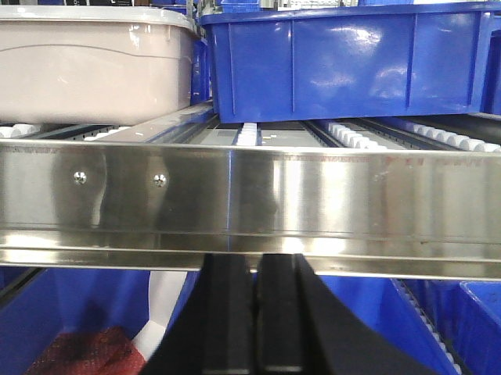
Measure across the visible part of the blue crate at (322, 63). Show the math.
Actual size ≈ 43.0 cm
Edge pixels: (212, 68), (487, 56)
Size in pixels = √((487 − 212)² + (68 − 56)²) = 275 px
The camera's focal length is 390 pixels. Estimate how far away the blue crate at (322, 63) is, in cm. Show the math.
Depth = focal length × actual size ÷ size in pixels = 390 × 43.0 ÷ 275 = 61.0 cm
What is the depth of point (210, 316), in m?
0.083
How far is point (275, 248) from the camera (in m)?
0.279
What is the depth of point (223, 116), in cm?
65.9
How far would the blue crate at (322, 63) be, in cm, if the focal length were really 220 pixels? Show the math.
Depth = focal length × actual size ÷ size in pixels = 220 × 43.0 ÷ 275 = 34.4 cm
